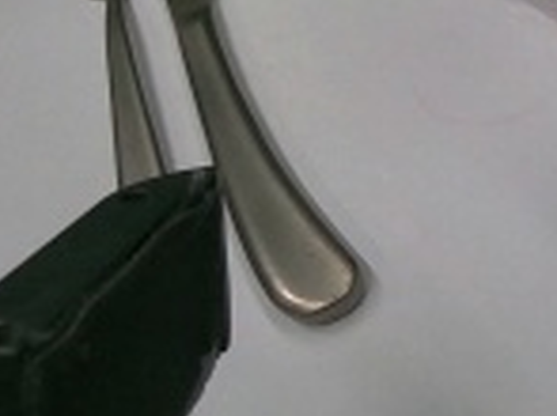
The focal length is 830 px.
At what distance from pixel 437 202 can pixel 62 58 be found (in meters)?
0.135

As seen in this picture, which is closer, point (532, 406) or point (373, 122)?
point (532, 406)

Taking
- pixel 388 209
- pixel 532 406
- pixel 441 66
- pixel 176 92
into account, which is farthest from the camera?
pixel 176 92

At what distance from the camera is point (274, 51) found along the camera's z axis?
8.85 inches

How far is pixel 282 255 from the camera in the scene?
0.174 m

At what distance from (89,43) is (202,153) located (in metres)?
0.071

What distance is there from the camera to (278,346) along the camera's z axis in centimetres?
16.5

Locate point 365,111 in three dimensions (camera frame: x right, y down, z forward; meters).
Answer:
(0.021, -0.023, 0.197)

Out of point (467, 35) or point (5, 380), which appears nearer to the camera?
point (5, 380)

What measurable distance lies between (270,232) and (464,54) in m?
0.066

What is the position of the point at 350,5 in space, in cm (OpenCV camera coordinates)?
(2.0, -5.6, 22.6)

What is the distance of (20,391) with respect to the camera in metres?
0.064

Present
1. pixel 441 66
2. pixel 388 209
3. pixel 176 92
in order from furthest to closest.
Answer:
pixel 176 92, pixel 441 66, pixel 388 209

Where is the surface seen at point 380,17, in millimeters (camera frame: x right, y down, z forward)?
(27, -51, 218)

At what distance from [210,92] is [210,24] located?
0.100 feet

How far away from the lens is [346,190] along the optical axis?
184 millimetres

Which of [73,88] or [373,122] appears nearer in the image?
[373,122]

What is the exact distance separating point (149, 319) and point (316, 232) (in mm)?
99

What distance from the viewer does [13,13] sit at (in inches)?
11.26

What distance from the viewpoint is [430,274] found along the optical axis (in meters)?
0.161

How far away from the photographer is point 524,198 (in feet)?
0.536

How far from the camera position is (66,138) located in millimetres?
232

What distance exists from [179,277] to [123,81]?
0.533ft
